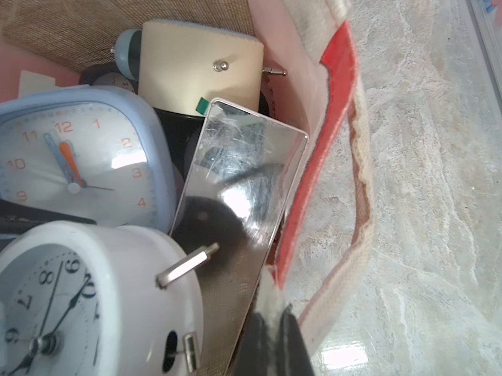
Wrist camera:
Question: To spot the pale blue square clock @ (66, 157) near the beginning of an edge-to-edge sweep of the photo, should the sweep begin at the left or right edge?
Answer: left

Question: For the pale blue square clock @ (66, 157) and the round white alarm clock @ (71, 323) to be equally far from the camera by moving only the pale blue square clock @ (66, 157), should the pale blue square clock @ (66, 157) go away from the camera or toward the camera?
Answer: toward the camera

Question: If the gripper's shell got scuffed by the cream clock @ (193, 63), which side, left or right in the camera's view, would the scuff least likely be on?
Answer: right

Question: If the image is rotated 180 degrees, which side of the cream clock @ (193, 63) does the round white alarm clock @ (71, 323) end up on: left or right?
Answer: right

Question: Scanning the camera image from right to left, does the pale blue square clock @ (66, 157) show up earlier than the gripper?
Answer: no

